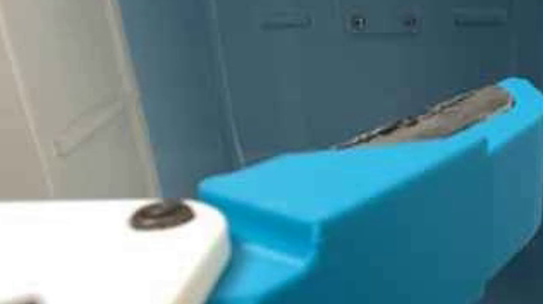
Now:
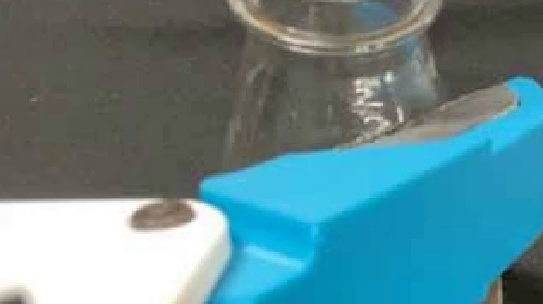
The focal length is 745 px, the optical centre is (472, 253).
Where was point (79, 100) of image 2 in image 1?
out of view
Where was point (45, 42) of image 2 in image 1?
out of view
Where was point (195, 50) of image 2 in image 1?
out of view
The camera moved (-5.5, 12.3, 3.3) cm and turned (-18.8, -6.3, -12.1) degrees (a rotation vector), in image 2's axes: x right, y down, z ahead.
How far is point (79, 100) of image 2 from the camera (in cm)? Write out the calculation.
Match in image 1: out of view, so can't triangulate
Estimated depth ≈ 27.4 cm
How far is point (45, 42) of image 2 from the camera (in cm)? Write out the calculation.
Match in image 1: out of view, so can't triangulate
Estimated depth ≈ 29.4 cm
